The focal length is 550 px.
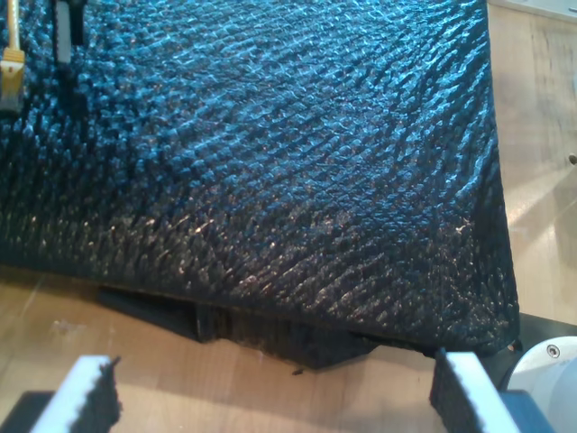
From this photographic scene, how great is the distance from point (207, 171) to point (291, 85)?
85 millimetres

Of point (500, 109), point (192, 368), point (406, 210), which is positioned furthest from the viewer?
point (500, 109)

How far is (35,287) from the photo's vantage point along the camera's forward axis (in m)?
0.34

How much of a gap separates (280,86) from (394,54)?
0.285 feet

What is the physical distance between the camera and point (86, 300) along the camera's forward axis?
33.9cm

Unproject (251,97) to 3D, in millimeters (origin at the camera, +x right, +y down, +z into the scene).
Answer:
(-22, -71, 321)

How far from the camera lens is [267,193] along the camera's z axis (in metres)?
0.28

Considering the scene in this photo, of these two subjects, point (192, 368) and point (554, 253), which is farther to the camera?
point (554, 253)

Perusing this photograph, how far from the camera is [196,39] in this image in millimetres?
345

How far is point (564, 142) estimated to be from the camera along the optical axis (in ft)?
1.51

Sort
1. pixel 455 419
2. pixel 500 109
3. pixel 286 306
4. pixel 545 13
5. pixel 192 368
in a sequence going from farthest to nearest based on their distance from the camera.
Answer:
pixel 545 13 > pixel 500 109 > pixel 192 368 > pixel 286 306 > pixel 455 419

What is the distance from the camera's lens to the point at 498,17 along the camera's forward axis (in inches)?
20.71

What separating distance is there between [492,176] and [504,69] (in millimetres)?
208

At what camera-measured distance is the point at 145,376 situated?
32.2 centimetres

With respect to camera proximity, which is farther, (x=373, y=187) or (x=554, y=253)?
(x=554, y=253)

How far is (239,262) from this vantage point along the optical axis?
0.26m

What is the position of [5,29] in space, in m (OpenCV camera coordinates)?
(-0.171, -0.115, 0.334)

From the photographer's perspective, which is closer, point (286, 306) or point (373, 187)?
point (286, 306)

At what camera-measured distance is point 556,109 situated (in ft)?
1.57

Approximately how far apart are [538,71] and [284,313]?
37.1 centimetres

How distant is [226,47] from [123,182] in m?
0.12

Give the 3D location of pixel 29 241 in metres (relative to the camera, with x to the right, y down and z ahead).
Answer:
(-0.126, 0.010, 0.268)

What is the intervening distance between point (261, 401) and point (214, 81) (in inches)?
7.49
